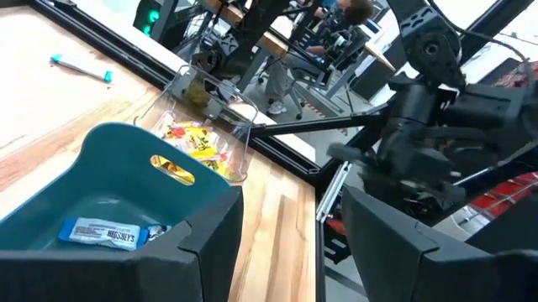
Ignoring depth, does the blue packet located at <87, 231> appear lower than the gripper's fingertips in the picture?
yes
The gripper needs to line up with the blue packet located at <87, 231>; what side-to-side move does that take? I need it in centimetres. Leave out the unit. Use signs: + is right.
-22.4
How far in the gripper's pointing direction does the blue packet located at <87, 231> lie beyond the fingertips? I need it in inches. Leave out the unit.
6.5
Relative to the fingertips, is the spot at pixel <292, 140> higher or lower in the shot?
higher
